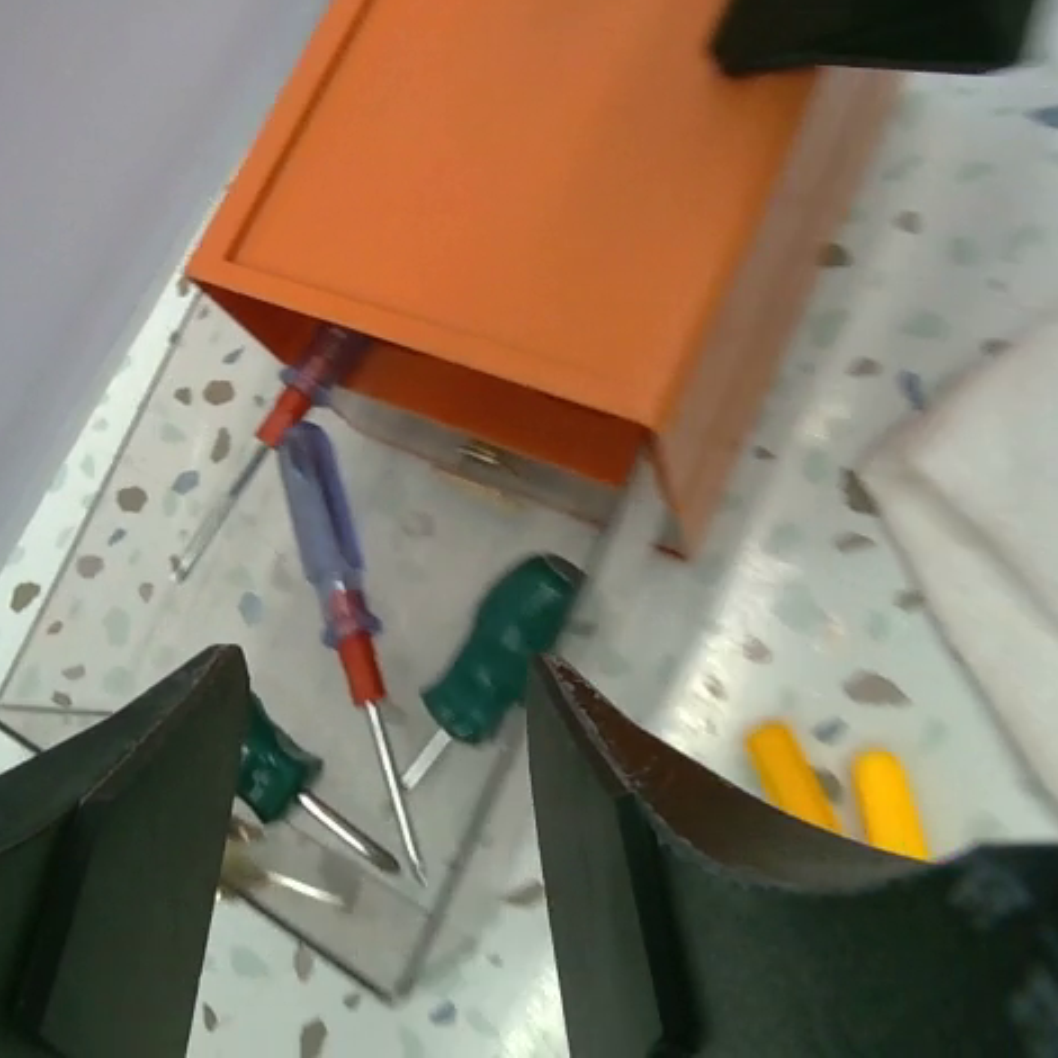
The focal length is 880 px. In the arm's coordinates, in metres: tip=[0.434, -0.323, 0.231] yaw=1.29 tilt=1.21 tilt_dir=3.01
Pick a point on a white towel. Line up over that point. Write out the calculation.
White towel: pixel (1007, 494)
Spot straight below the gripper: (613, 760)
Error right in the picture ≈ 0.143 m
Error up in the picture ≈ 0.080 m
Picture right, in the arm's axes = (cos(yaw), sin(yaw)) = (cos(1.29), sin(1.29)) = (0.277, 0.961)
Picture up, in the arm's axes = (-sin(yaw), cos(yaw)) = (-0.961, 0.277)
Move = error right × picture right + error up × picture up = 0.143 × (0.277, 0.961) + 0.080 × (-0.961, 0.277) = (-0.037, 0.160) m
Target = tip + move = (0.434, -0.323) + (-0.037, 0.160) = (0.397, -0.163) m
Distance to move = √((-0.037)² + 0.160²) = 0.164 m
Lined up already (within 0.02 m)? 0.164 ≥ 0.02, so no
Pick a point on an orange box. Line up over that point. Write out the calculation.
Orange box: pixel (512, 178)
Spot straight below the gripper: (613, 760)
Error right in the picture ≈ 0.009 m (measured parallel to the ground, though from here the point appears left of the landing spot)
Error up in the picture ≈ 0.152 m
Picture right, in the arm's axes = (cos(yaw), sin(yaw)) = (cos(1.29), sin(1.29)) = (0.277, 0.961)
Picture up, in the arm's axes = (-sin(yaw), cos(yaw)) = (-0.961, 0.277)
Move = error right × picture right + error up × picture up = 0.009 × (0.277, 0.961) + 0.152 × (-0.961, 0.277) = (-0.144, 0.051) m
Target = tip + move = (0.434, -0.323) + (-0.144, 0.051) = (0.290, -0.272) m
Distance to move = √((-0.144)² + 0.051²) = 0.153 m
Lined up already (within 0.02 m)? 0.153 ≥ 0.02, so no
